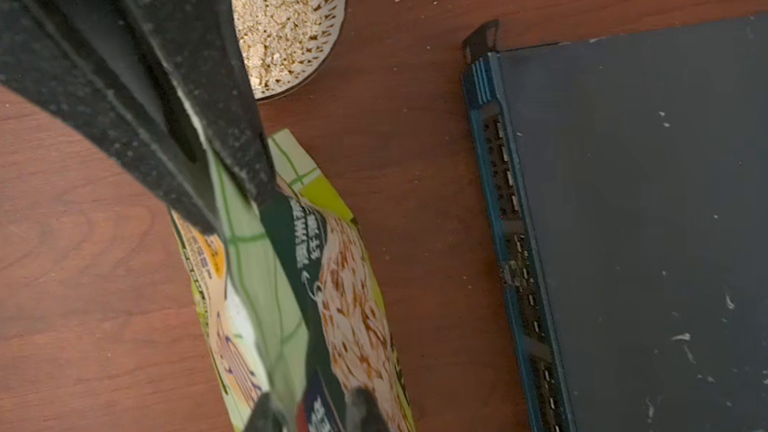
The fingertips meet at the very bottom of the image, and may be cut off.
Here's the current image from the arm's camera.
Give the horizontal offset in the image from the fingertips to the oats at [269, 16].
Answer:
left: 3.1 centimetres
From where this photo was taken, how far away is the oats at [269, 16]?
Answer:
around 28.2 centimetres
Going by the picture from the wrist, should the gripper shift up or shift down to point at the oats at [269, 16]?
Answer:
up
